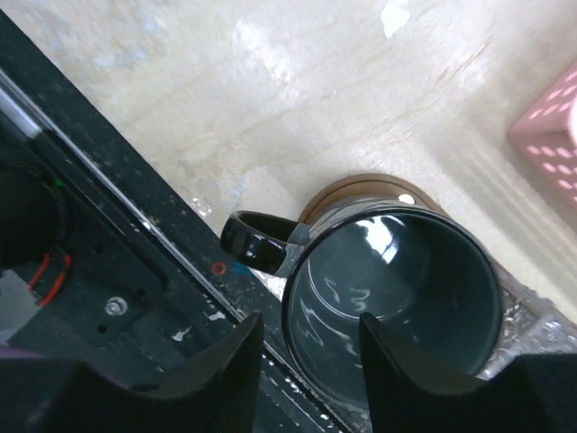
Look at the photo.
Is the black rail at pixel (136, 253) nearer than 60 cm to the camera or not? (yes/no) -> Yes.
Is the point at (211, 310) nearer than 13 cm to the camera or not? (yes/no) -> No.
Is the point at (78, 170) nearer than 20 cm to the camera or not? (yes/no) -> No.
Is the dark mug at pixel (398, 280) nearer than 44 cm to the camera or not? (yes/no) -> Yes.
